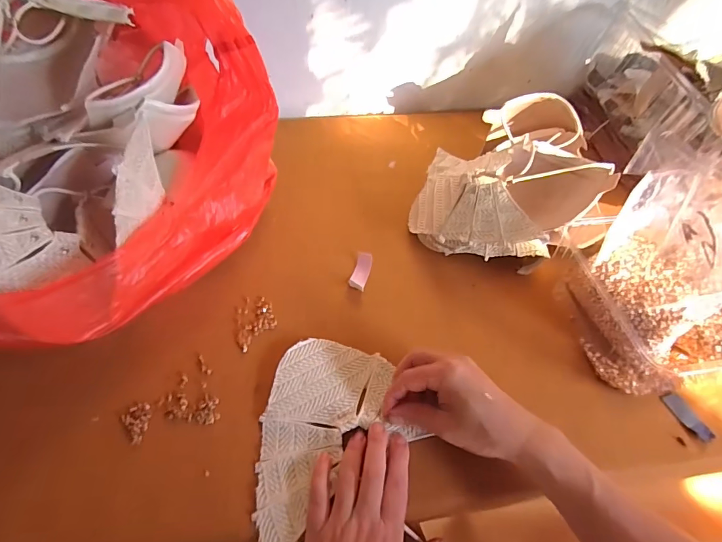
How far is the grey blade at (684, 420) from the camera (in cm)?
40.3
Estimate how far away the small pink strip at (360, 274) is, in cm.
49.1
